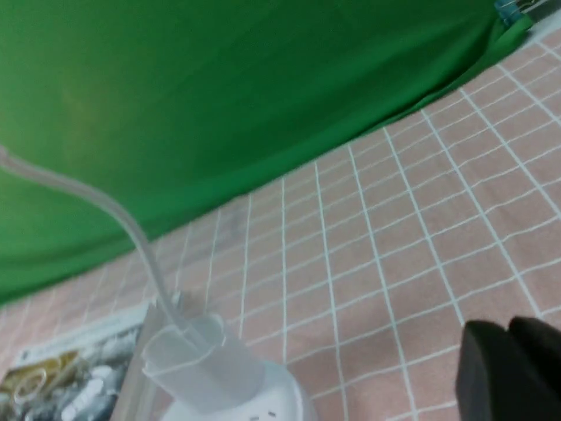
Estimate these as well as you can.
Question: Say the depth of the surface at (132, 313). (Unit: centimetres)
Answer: approximately 53.3 centimetres

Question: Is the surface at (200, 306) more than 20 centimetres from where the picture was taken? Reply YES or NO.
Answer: YES

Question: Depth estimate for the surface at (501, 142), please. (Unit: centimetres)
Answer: approximately 48.6 centimetres

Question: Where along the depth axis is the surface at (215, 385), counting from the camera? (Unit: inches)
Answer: approximately 14.2 inches

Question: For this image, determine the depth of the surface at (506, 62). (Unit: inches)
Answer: approximately 22.9 inches

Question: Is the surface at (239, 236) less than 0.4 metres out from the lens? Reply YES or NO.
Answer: NO

